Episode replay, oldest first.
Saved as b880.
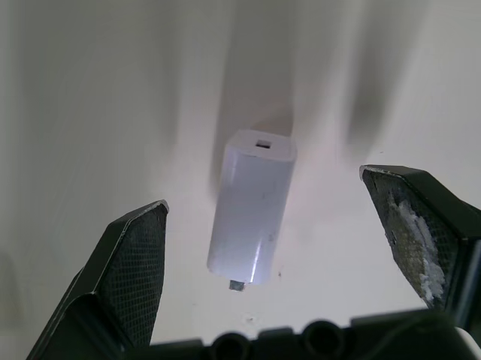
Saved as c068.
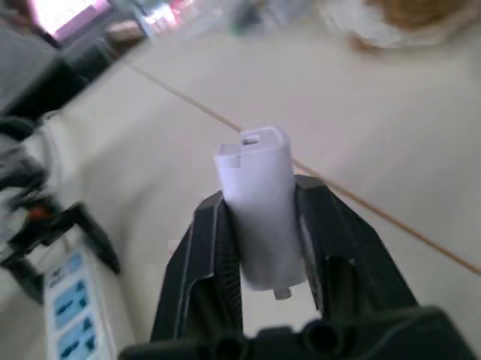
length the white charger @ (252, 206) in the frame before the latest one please About 5.2 cm.
